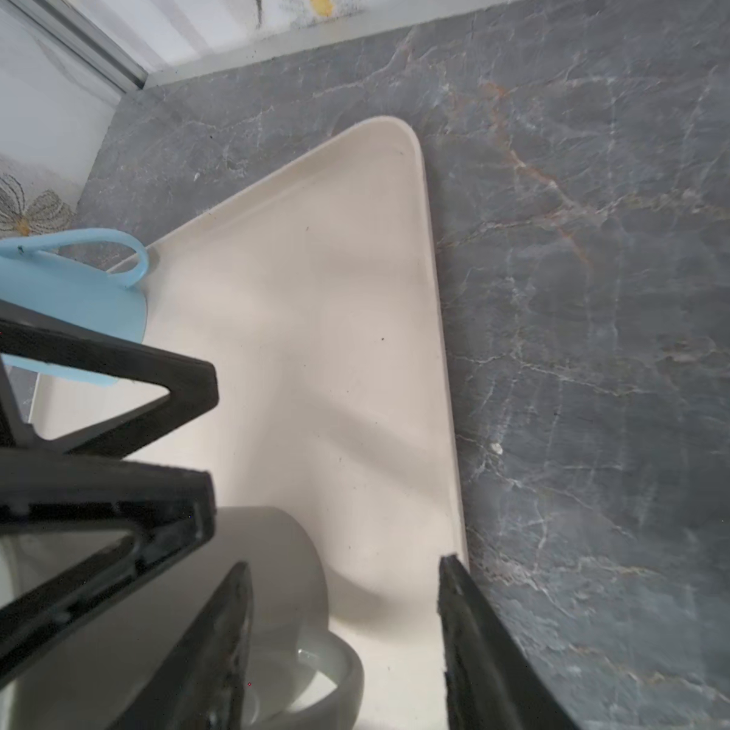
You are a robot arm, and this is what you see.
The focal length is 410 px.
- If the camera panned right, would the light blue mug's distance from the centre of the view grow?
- Yes.
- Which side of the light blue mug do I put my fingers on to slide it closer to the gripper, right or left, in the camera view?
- Left.
